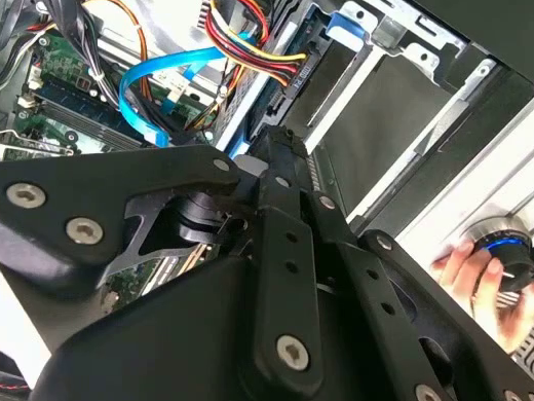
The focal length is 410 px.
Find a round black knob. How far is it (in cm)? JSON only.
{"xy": [505, 258], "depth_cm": 40.1}
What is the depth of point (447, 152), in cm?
19.0
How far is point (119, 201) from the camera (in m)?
0.082
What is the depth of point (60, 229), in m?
0.068
